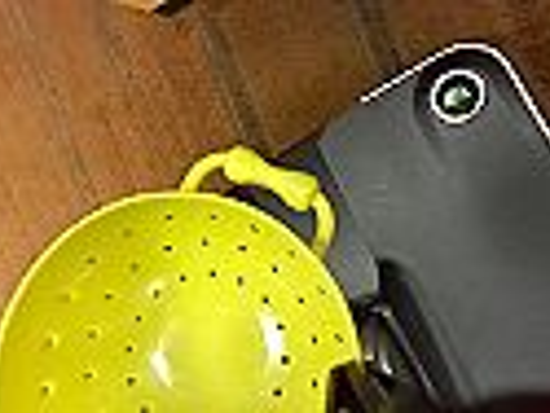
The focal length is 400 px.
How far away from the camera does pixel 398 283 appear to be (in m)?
0.450

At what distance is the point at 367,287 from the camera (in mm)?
518

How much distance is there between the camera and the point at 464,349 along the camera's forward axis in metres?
0.431

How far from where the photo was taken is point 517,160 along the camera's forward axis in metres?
0.385

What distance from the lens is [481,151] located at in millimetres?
401

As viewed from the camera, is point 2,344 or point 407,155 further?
point 407,155

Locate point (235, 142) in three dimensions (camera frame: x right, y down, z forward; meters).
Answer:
(-0.087, -0.144, 0.901)

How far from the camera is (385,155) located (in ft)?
1.507

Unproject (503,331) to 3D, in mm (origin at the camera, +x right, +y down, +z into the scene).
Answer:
(243, 134, 408)

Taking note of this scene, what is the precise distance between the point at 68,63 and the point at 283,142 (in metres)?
0.707

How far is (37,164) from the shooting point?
52.22 inches

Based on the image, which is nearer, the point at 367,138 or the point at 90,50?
the point at 367,138

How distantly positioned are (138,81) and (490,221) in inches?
34.98

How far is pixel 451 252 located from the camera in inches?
16.94

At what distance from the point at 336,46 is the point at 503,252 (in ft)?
1.638

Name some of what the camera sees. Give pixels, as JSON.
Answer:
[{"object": "lime-yellow bowl", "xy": [160, 318]}]

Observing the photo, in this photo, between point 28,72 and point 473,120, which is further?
point 28,72

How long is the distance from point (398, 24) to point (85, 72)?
33.04 inches
